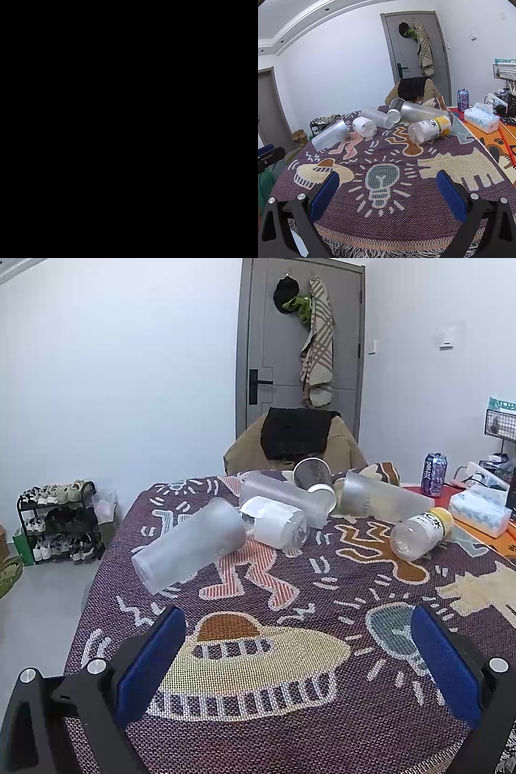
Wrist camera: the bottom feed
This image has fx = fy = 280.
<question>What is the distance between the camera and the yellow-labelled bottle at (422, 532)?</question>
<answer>Around 406 mm.</answer>
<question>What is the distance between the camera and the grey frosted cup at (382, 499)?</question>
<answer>Around 542 mm.</answer>
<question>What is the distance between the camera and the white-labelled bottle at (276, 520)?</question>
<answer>Around 420 mm.</answer>
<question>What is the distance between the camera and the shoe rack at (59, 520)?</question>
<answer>Around 1441 mm.</answer>
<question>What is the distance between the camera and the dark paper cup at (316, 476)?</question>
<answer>Around 589 mm.</answer>
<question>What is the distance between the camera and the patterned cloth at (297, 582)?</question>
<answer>Around 372 mm.</answer>
